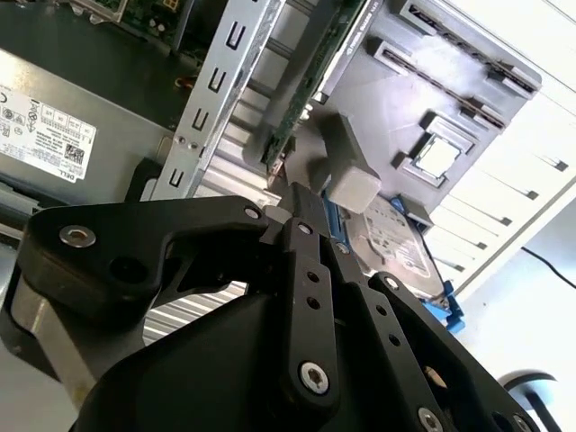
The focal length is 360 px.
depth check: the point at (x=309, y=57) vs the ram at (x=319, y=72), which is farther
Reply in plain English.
My answer is the point at (x=309, y=57).
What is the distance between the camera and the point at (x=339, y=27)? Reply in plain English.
Approximately 0.261 m.
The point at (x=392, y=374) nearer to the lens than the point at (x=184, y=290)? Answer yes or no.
Yes.
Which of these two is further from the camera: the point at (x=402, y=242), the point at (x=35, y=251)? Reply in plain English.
The point at (x=402, y=242) is further away.
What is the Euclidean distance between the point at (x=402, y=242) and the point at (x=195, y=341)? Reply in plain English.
Around 0.282 m, point to point.
